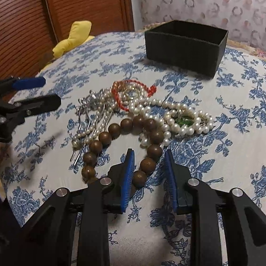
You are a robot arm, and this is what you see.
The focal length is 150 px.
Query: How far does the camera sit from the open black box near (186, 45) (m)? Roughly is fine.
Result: 0.20 metres
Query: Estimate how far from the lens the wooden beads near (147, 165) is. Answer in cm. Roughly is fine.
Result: 12 centimetres
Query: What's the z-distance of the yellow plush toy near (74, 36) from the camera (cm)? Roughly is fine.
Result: 52 centimetres
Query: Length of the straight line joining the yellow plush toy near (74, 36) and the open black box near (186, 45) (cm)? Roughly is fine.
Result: 57 centimetres
